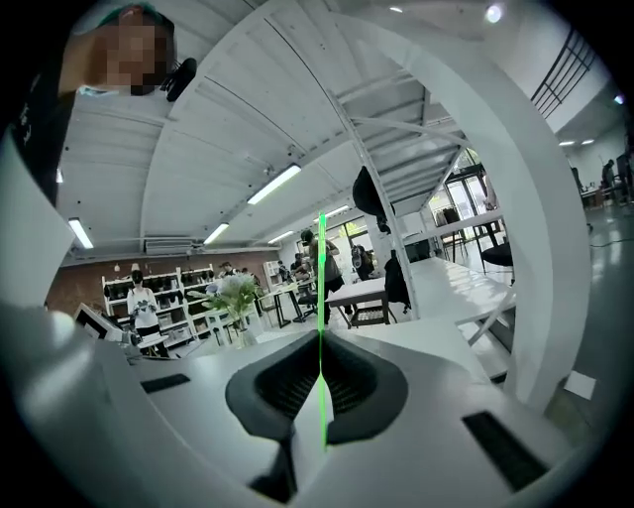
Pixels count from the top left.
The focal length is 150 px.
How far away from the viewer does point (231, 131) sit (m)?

Roughly 1.53 m.

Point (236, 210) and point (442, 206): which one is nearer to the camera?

Point (236, 210).

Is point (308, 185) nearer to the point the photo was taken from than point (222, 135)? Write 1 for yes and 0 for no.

0

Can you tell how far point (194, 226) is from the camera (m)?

Roughly 3.60 m.

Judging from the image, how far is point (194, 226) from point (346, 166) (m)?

Roughly 4.47 m.

